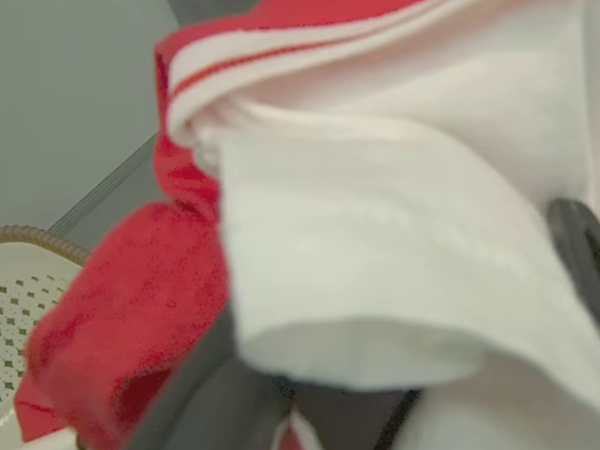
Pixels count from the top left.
Work out how far point <14, 249> is from point <75, 215>. Give it in millimetres. No need to be exact. Tell me briefly.
=> About 95 mm.
Work out how far point <126, 67> is from point <10, 35>. Give it in millimetres. No need to be exact. Tell me briefly.
=> About 105 mm.
Can you tell me which is farther away, point <10, 35> or point <75, 215>? Tell me briefly.
=> Point <75, 215> is more distant.
Estimate the distance between the camera and point <126, 67>. Give it in millimetres. No need to be exact. Tell me briefly.
=> Around 611 mm.
Estimate the camera's range to point <14, 249>. Give it in millimetres. No need to be exact. Tell me briefly.
=> About 553 mm from the camera.
